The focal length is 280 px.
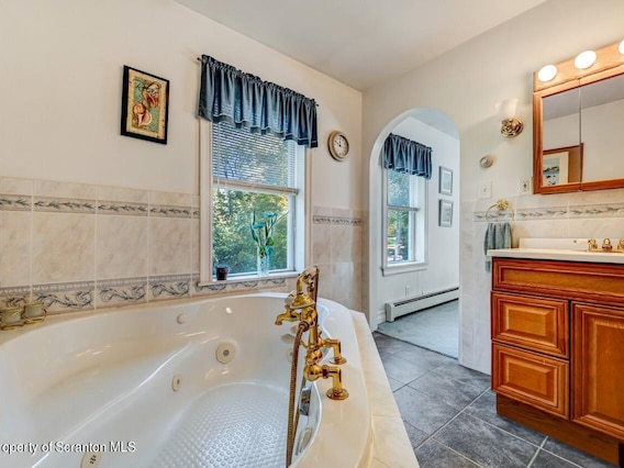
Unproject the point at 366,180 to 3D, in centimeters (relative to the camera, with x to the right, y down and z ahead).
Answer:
(54, -54, 288)

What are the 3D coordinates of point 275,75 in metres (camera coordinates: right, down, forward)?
(-0.30, -1.26, 2.23)

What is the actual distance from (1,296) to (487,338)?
2808mm

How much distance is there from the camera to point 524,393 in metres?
1.48

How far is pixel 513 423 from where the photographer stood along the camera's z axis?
5.06 ft

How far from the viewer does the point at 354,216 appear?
284 centimetres

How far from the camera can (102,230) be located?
1.47 m

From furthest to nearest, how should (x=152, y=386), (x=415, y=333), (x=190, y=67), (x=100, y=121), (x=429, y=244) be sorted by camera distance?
(x=429, y=244) → (x=415, y=333) → (x=190, y=67) → (x=100, y=121) → (x=152, y=386)

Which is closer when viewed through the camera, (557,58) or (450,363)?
(557,58)

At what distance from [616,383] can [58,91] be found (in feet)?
9.37

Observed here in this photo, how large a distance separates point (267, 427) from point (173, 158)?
5.15 feet

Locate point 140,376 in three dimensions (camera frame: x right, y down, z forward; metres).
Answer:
(-0.79, 0.65, 1.24)

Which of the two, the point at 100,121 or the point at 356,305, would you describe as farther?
the point at 356,305

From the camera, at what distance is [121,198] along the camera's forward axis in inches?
60.2

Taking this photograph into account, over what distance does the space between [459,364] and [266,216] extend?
72.6 inches

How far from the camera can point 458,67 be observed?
2247mm

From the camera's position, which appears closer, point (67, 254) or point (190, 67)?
point (67, 254)

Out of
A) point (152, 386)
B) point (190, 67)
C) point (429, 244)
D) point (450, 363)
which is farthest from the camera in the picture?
point (429, 244)

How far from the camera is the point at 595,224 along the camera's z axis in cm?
165

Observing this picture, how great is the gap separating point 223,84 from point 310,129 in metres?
0.78

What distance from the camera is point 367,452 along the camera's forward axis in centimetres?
59

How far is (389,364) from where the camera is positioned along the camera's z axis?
2186mm

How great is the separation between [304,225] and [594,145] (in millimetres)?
1843
